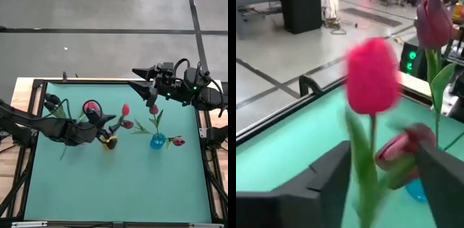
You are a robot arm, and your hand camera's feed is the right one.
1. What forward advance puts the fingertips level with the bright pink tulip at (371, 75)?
25 mm
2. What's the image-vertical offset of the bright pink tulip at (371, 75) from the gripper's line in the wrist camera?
36 mm up
